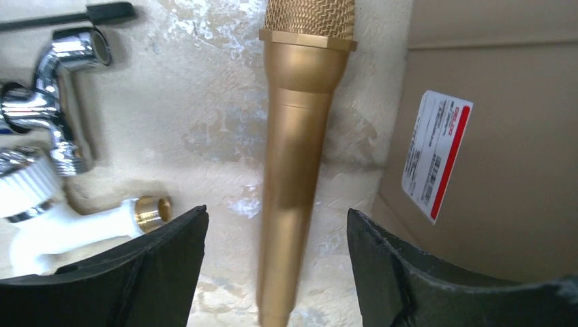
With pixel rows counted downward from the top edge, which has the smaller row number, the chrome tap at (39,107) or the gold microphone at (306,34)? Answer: the gold microphone
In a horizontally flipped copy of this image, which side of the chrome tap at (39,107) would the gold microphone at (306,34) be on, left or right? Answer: left
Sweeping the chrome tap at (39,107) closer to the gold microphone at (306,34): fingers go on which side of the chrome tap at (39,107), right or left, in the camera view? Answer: left
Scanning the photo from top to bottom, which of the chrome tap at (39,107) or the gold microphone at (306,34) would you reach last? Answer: the chrome tap
